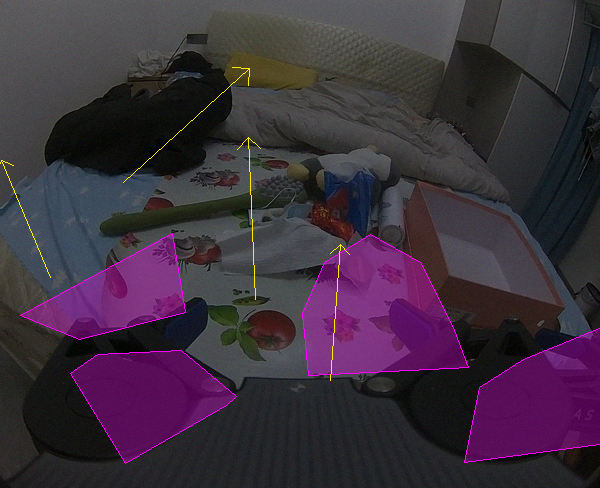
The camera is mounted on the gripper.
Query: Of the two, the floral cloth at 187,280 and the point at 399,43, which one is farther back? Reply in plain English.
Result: The farther one is the point at 399,43.
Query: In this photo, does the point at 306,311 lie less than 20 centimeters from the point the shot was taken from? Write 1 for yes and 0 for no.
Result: 0
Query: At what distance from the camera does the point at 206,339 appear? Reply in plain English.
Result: Estimated at 34.4 centimeters.
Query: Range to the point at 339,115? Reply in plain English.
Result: Roughly 108.1 centimeters.
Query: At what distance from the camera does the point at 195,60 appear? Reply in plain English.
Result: Roughly 163.0 centimeters from the viewpoint.
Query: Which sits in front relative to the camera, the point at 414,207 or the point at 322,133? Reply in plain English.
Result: The point at 414,207 is closer.
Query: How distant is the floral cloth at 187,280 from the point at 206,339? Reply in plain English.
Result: Straight line: 11.1 centimeters.
